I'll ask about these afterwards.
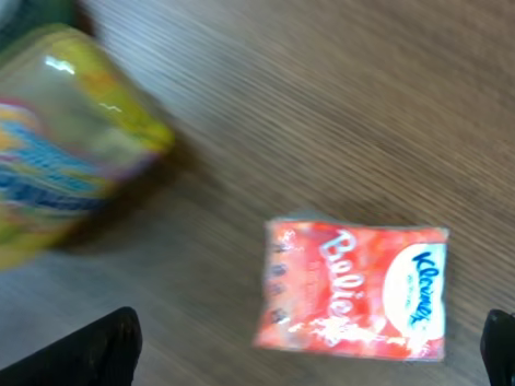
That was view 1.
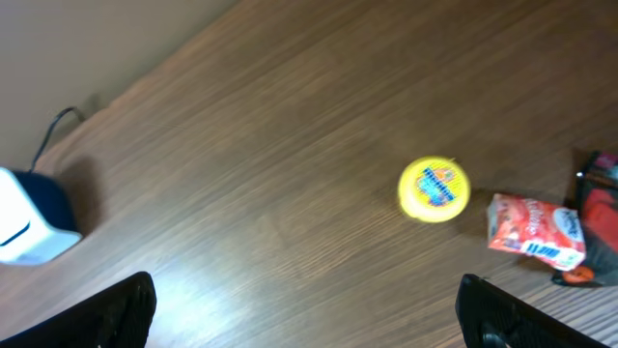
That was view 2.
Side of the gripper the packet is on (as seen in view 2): right
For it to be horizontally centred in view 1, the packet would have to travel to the left.
